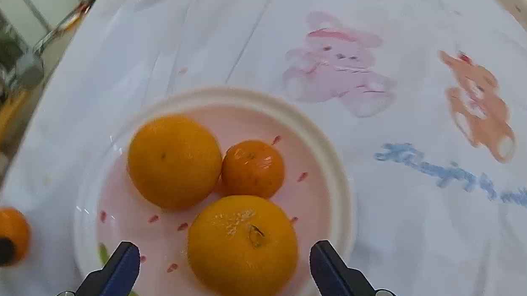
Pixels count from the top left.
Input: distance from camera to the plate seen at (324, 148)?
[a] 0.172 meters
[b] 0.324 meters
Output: [a]
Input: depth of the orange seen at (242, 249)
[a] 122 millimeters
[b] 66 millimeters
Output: [a]
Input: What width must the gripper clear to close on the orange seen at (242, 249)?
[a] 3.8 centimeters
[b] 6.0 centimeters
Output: [b]
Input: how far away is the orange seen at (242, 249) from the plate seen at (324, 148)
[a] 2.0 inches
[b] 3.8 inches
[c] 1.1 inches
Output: [b]
